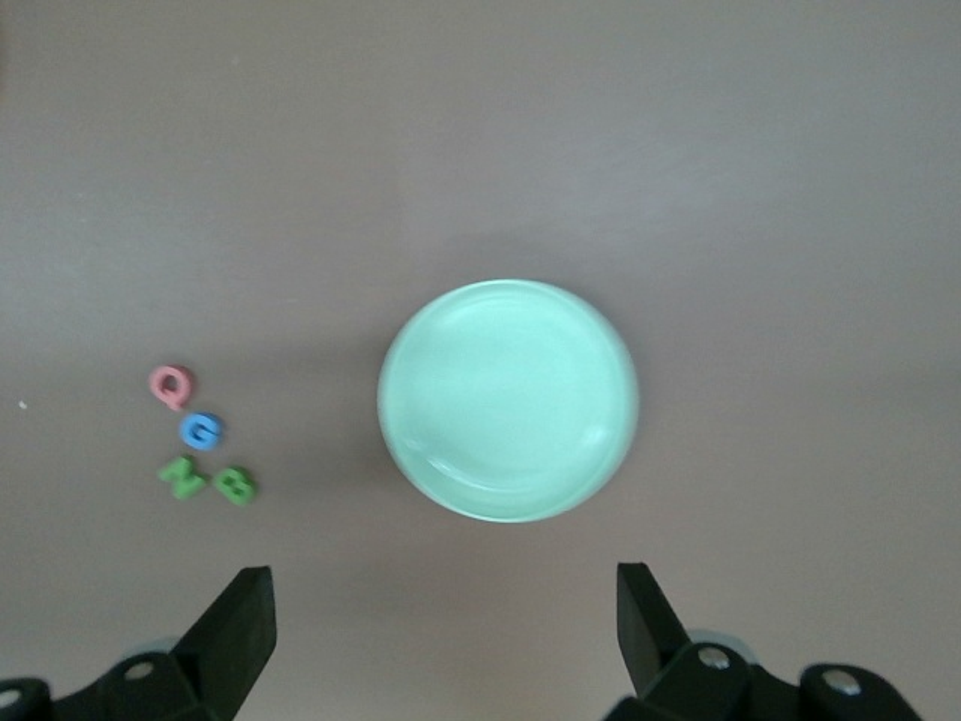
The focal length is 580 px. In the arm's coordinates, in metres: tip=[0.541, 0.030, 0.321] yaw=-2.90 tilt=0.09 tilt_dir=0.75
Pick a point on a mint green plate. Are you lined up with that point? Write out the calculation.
Mint green plate: at (508, 389)
Where the gripper would land: (496, 373)
Offset right in the picture ≈ 0.010 m
Offset up in the picture ≈ -0.013 m
Picture right, in the arm's axes = (cos(yaw), sin(yaw)) = (cos(-2.90), sin(-2.90)) = (-0.971, -0.239)
Picture up, in the arm's axes = (-sin(yaw), cos(yaw)) = (0.239, -0.971)
Move = offset right × picture right + offset up × picture up = 0.010 × (-0.971, -0.239) + (-0.013) × (0.239, -0.971) = (-0.013, 0.010) m
Goal = tip + move = (0.541, 0.030) + (-0.013, 0.010) = (0.528, 0.040) m
Distance to move = √((-0.013)² + 0.010²) = 0.016 m
Lined up (within 0.02 m)? 0.016 < 0.02, so yes
